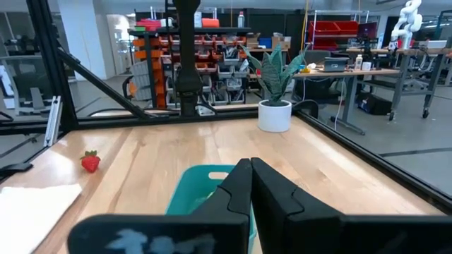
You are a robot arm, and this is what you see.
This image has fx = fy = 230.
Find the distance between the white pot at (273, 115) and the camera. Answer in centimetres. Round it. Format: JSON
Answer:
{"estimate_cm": 64}
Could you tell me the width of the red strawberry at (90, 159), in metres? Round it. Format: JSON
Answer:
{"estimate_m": 0.03}
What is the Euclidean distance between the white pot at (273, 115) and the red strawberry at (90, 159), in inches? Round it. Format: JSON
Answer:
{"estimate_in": 18}
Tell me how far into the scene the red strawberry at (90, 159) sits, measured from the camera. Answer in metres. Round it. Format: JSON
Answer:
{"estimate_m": 0.46}
